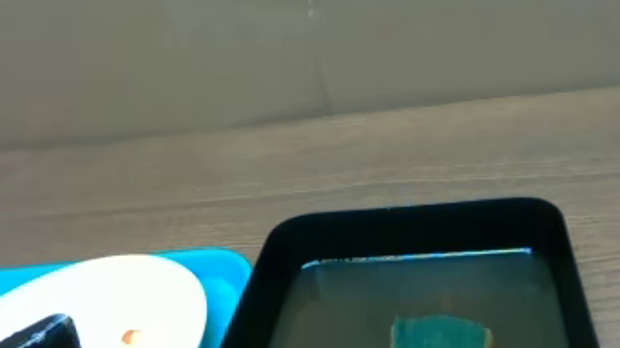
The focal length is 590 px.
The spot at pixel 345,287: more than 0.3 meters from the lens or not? Yes
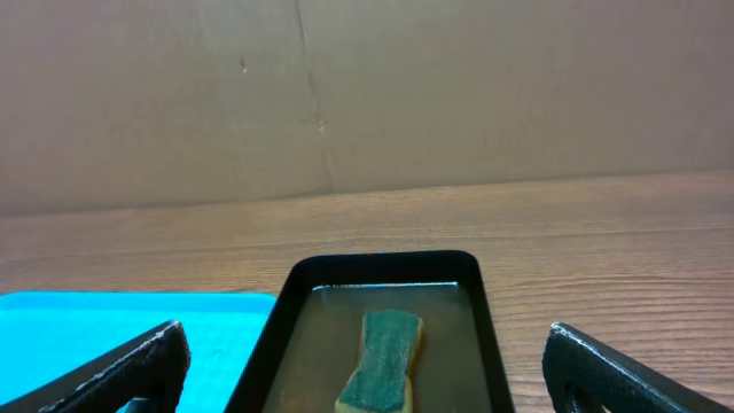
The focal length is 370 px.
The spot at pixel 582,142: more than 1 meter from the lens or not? No
